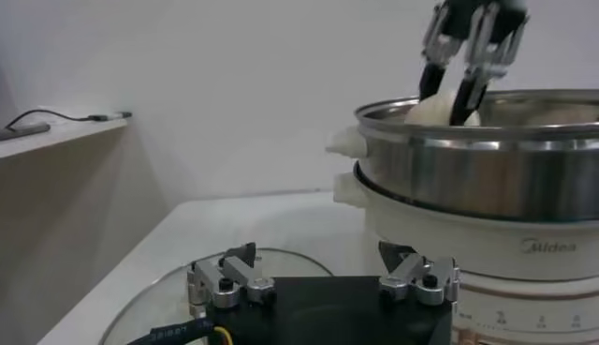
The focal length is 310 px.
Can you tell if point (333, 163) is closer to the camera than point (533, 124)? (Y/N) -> N
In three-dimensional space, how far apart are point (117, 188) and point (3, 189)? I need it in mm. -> 289
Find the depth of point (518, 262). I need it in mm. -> 249
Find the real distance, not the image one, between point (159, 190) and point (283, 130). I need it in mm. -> 339
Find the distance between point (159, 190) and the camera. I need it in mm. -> 746
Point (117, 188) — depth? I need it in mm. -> 747
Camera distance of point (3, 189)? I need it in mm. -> 756
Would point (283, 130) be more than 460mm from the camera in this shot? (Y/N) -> Y
